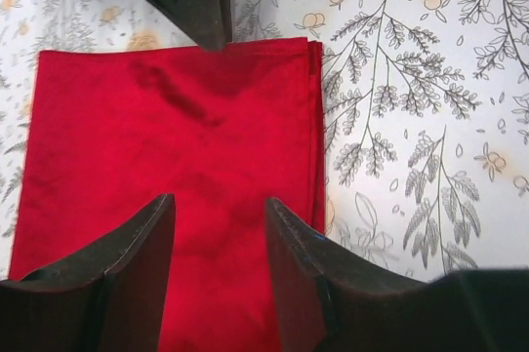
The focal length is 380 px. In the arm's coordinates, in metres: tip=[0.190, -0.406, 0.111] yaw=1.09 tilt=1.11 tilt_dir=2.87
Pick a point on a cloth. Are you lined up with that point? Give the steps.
Cloth: at (217, 130)
Where the gripper would land if lowered vertically: (277, 214)
Gap right in the picture: about -0.039 m
Gap up in the picture: about 0.055 m
Picture right, in the arm's axes = (cos(yaw), sin(yaw)) = (cos(1.09), sin(1.09)) = (0.462, 0.887)
Picture up, in the arm's axes = (-sin(yaw), cos(yaw)) = (-0.887, 0.462)
Move = gap right * picture right + gap up * picture up = -0.039 * (0.462, 0.887) + 0.055 * (-0.887, 0.462) = (-0.067, -0.009) m
Target = tip + move = (0.190, -0.406) + (-0.067, -0.009) = (0.123, -0.415) m
Distance to move = sqrt((-0.067)^2 + (-0.009)^2) = 0.068 m
Lined up (within 0.02 m)? 0.068 >= 0.02, so no
